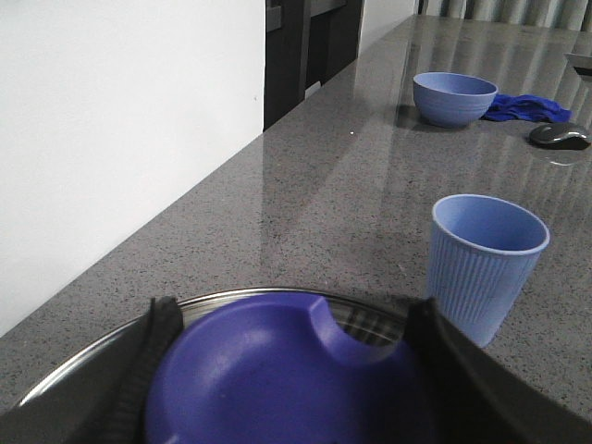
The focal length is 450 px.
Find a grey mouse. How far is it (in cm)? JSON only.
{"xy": [553, 136], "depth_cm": 74.9}
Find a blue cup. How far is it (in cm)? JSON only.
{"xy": [484, 250], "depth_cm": 30.9}
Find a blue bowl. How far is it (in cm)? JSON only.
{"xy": [450, 99], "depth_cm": 75.8}
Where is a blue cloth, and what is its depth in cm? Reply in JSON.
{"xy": [527, 106], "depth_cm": 88.0}
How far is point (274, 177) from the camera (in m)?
0.60
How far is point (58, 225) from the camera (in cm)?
36.9
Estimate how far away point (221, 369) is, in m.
0.11
